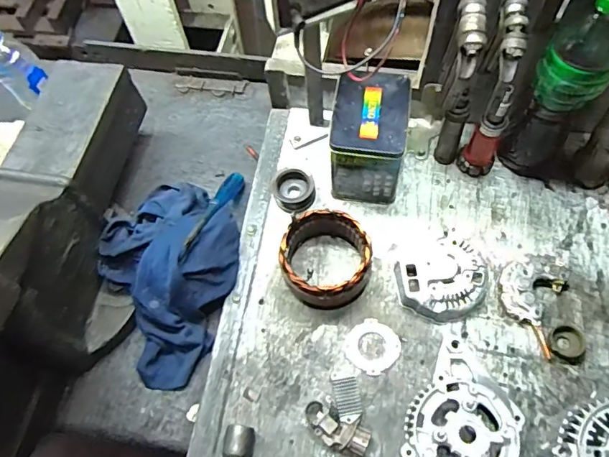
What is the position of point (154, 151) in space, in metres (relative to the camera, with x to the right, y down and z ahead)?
(-0.245, -0.125, 0.793)

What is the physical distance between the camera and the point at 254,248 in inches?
26.50

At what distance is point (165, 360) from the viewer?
635 millimetres

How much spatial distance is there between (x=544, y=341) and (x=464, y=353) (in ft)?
0.332

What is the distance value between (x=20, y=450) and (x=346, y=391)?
0.379 meters

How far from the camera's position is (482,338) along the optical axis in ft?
1.959

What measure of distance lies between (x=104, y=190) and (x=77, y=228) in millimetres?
105

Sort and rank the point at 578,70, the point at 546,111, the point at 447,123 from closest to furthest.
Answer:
the point at 578,70, the point at 546,111, the point at 447,123

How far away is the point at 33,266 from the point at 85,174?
0.485ft

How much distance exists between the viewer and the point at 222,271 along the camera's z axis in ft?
2.098

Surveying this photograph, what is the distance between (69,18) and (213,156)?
622mm

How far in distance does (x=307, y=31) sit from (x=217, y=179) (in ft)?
0.915

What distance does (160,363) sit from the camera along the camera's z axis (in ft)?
2.064

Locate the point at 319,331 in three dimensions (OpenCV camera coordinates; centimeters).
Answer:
(1.9, 13.0, 61.2)

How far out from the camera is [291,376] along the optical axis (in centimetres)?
59.2

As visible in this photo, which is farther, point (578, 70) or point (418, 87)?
point (418, 87)

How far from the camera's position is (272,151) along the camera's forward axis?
2.440ft

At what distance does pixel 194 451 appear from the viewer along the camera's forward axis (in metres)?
0.570

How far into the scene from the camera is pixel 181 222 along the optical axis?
0.627 metres

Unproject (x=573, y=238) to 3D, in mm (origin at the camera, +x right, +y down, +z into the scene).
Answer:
(358, 13, 646)

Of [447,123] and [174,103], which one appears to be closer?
[447,123]

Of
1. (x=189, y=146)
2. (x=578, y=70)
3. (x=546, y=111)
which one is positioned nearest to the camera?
(x=578, y=70)

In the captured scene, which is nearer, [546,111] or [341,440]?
[341,440]
